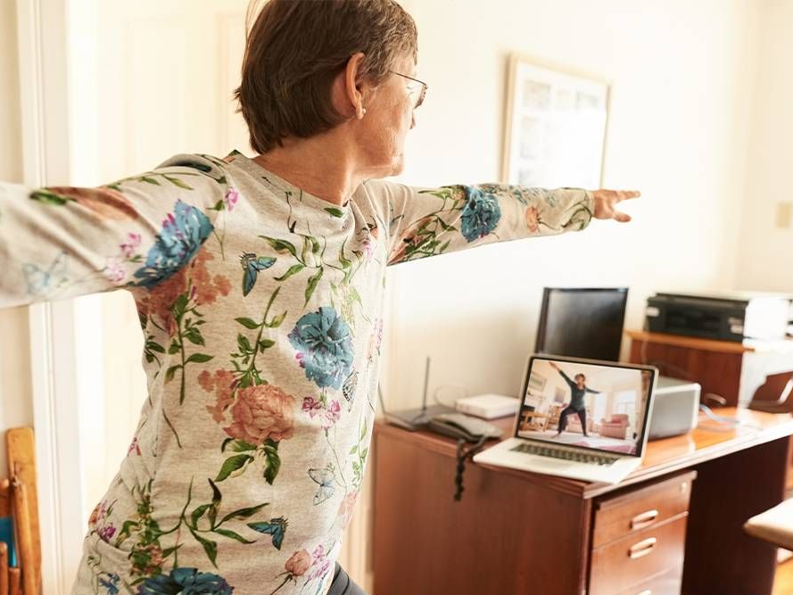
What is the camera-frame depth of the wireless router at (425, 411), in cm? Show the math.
Opposite edges: (431, 358), (384, 422)
Real size across the view ≈ 24.7 cm
Size in the image = sqrt((431 - 384)^2 + (422 - 358)^2) = 79 px
Focal length ≈ 710 px
Depth = focal length * real size / size in the image = 710 * 24.7 / 79 = 222.0 cm
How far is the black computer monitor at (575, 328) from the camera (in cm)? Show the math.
Opposite edges: (538, 324), (624, 324)
Real size across the view ≈ 30.3 cm
Size in the image = 624 - 538 = 86 px
Depth = focal length * real size / size in the image = 710 * 30.3 / 86 = 250.2 cm
